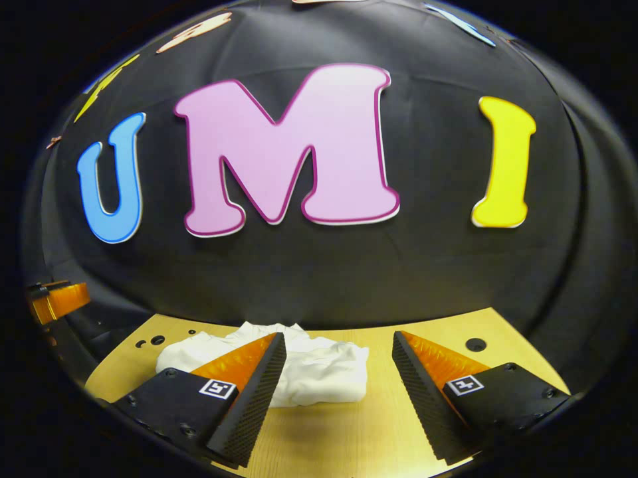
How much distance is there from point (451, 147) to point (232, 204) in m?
0.371

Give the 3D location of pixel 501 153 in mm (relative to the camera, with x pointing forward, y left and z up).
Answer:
(270, -349, 197)

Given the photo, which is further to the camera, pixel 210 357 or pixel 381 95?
pixel 210 357

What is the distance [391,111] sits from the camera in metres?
0.262

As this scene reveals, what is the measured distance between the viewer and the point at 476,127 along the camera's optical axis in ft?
0.828

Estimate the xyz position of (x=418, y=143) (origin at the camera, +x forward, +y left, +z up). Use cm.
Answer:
(28.3, -15.4, 17.4)

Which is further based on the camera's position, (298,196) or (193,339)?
(193,339)

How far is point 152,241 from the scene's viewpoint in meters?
0.353

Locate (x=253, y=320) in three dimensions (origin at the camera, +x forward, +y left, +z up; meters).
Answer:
(0.482, 0.166, -0.229)

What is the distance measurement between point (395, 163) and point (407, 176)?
0.097 ft

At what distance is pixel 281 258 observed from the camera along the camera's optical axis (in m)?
0.364

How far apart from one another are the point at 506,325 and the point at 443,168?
0.486 metres

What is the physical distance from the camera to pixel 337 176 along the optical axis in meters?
0.290

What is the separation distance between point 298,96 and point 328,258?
0.987 feet

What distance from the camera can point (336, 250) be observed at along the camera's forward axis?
356mm

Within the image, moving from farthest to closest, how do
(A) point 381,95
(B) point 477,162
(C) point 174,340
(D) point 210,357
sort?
1. (C) point 174,340
2. (D) point 210,357
3. (B) point 477,162
4. (A) point 381,95

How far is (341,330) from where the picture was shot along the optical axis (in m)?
0.490

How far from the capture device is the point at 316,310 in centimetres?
44.3

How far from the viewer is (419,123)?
267mm

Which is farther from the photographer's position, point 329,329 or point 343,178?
point 329,329

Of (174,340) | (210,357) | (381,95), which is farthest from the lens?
(174,340)

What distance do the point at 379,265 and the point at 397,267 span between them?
0.129ft

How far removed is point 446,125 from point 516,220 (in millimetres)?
297
